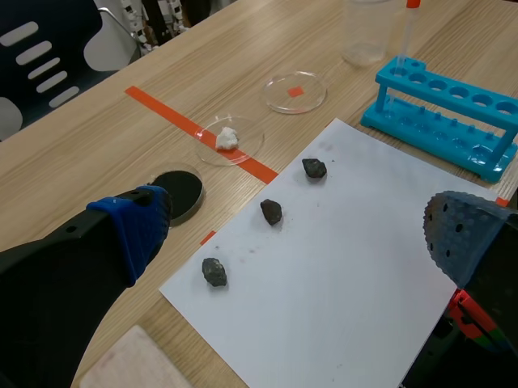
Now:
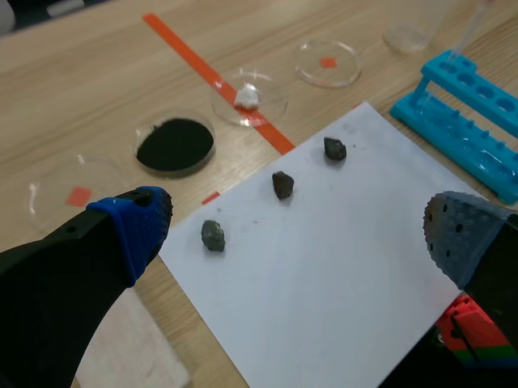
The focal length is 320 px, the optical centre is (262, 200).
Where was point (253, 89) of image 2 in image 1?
[230, 131]
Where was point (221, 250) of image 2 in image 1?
[224, 284]
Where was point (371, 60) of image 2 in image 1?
[335, 79]
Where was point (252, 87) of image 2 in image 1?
[229, 129]
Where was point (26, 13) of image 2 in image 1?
[33, 112]
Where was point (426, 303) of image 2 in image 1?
[430, 295]
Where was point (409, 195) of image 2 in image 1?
[394, 194]
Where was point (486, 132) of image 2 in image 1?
[455, 120]
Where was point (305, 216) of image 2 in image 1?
[297, 235]
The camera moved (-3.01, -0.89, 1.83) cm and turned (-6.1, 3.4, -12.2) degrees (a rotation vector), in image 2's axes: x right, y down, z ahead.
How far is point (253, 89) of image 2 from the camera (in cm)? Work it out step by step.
In image 1: (230, 131)
Lens distortion: small
Without the rotation = (230, 131) rotated by (6.1, -3.4, 12.2) degrees = (229, 87)
Parallax in x = 229 − 253 = -24 px
Pixels from centre = 229 − 262 = -33 px
Depth = (focal length × move right − pixels from centre × move ahead) ÷ parallax = (320 × (-3.01) − (-33) × 1.83) ÷ (-24) = (-963.2 − (-60.39)) ÷ (-24) = -902.81 ÷ (-24) = 37.6 cm
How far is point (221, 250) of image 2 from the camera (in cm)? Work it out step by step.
In image 1: (224, 284)
Lens distortion: small
Without the rotation = (224, 284) rotated by (6.1, -3.4, 12.2) degrees = (192, 238)
Parallax in x = 192 − 221 = -29 px
Pixels from centre = 192 − 262 = -70 px
Depth = (focal length × move right − pixels from centre × move ahead) ÷ parallax = (320 × (-3.01) − (-70) × 1.83) ÷ (-29) = (-963.2 − (-128.1)) ÷ (-29) = -835.1 ÷ (-29) = 28.8 cm
